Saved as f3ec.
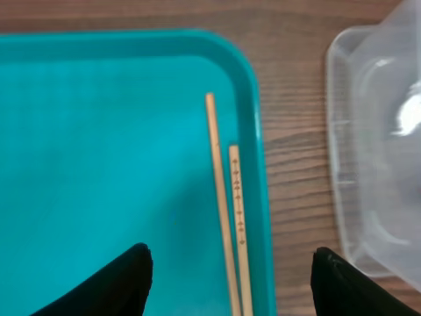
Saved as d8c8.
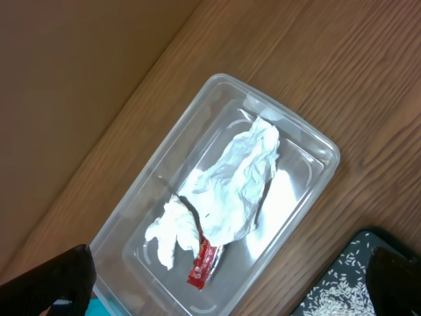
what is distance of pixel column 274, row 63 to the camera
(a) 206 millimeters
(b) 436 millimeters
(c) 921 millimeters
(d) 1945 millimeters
(b)
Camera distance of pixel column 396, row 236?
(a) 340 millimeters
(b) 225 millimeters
(a)
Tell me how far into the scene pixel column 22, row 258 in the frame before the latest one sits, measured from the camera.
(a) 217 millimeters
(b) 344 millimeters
(a)
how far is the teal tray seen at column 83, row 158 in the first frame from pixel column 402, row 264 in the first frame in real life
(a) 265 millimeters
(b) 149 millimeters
(a)
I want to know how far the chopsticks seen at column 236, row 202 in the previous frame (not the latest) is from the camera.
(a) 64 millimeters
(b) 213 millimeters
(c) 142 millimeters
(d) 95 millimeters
(b)
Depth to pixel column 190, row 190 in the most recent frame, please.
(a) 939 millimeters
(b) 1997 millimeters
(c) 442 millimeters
(c)
